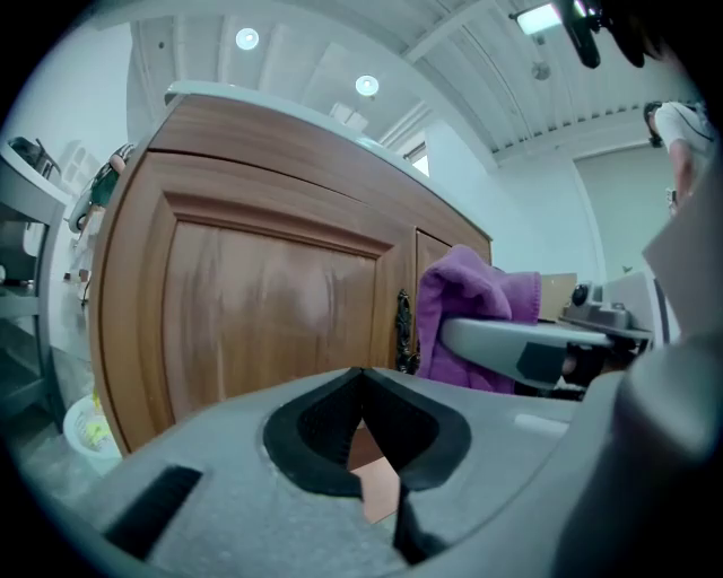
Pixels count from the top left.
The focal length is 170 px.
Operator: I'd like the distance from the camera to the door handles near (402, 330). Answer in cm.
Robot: About 16.9 centimeters from the camera.
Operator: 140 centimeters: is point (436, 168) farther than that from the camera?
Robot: yep
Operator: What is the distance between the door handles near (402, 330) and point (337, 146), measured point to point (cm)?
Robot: About 19.9 centimeters, straight-line.
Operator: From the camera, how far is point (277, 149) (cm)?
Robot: Looks like 11.2 centimeters.
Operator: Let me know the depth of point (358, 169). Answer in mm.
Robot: Maybe 154 millimeters.
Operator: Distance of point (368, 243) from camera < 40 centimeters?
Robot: yep
